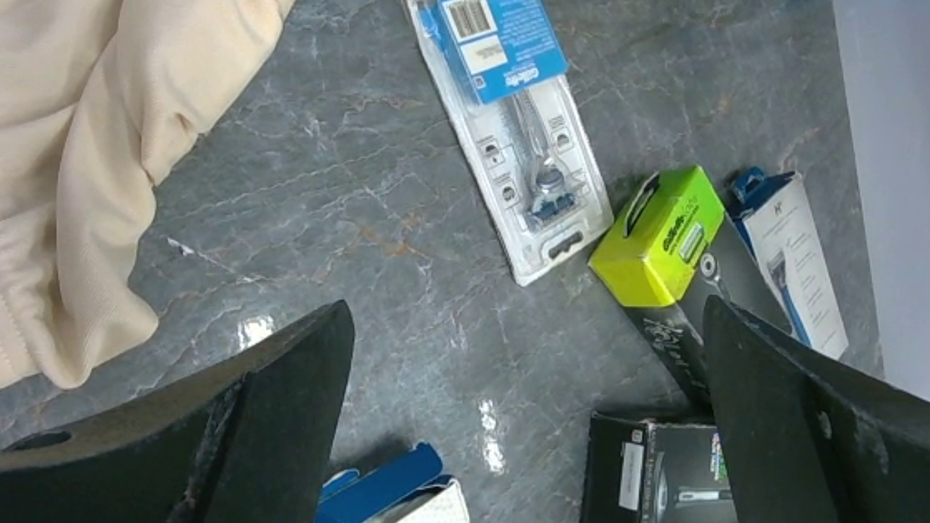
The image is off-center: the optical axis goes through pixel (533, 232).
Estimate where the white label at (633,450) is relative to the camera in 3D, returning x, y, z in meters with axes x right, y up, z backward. [0.065, -0.143, -0.427]
